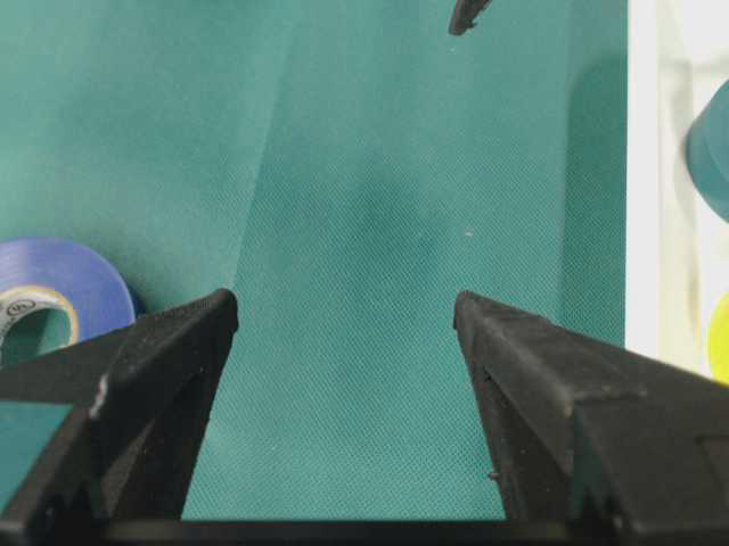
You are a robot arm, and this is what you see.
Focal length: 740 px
The camera depth at the surface at x=492, y=503 is 24.9 centimeters.
The straight-line distance between the surface at x=280, y=228 and the surface at x=492, y=503 is 12.6 centimeters.
Comparing how far the surface at x=206, y=394 and the surface at x=171, y=71 are from the camera, the farther is the surface at x=171, y=71.
In this photo, of the surface at x=164, y=464 and the surface at x=128, y=100, the one closer to the camera is the surface at x=164, y=464.
Seen from the camera, the surface at x=648, y=121 lies at a depth of 25.4 centimeters.
The camera is separated from the surface at x=280, y=228 by 28.3 centimeters.
Straight-line distance, the surface at x=171, y=71 to the surface at x=206, y=394: 21.0 centimeters.
